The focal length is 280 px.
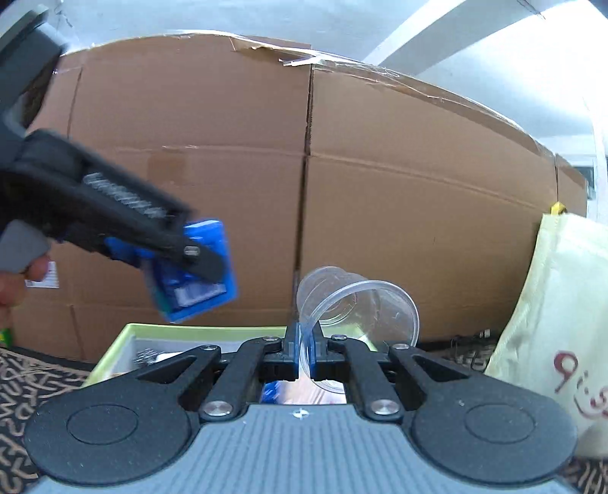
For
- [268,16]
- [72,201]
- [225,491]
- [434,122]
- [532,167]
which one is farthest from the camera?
[268,16]

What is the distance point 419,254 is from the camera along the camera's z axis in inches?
16.43

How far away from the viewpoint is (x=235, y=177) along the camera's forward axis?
1.124 ft

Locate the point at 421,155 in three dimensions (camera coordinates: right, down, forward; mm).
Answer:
(192, -153, 390)

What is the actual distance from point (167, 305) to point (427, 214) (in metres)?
0.387

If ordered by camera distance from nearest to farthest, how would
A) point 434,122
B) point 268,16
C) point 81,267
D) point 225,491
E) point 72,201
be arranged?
point 225,491, point 72,201, point 81,267, point 434,122, point 268,16

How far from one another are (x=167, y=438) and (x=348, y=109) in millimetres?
407

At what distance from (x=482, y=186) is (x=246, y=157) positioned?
0.413 m

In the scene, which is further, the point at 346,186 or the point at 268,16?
the point at 268,16

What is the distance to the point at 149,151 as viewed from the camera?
309 mm

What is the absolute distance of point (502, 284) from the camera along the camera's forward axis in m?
0.480

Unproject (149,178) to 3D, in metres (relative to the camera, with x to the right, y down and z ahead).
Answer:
(-0.191, -0.097, 0.317)

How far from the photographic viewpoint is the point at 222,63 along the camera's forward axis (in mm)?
307

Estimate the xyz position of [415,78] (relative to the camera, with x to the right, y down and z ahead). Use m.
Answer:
(0.193, -0.292, 0.371)

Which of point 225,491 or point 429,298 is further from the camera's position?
point 429,298

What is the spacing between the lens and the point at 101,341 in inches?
13.19

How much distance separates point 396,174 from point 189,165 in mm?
288

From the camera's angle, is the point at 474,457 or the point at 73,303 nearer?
the point at 474,457

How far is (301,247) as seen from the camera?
378mm

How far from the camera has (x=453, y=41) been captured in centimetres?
88.8

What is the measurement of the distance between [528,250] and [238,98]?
659 mm

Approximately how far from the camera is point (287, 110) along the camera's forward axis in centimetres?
33.9

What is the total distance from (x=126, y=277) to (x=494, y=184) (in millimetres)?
641
